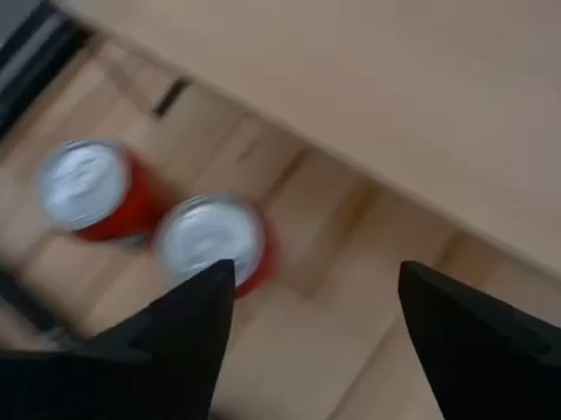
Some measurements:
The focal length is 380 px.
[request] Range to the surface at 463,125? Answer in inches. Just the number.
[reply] 7.2
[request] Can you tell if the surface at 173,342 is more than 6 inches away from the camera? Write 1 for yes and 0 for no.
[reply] 0
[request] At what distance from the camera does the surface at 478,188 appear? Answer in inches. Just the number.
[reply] 6.9
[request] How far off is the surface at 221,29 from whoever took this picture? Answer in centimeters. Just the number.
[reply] 20.5
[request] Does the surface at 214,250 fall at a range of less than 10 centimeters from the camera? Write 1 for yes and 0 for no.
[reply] 0
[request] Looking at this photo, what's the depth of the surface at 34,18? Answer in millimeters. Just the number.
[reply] 372
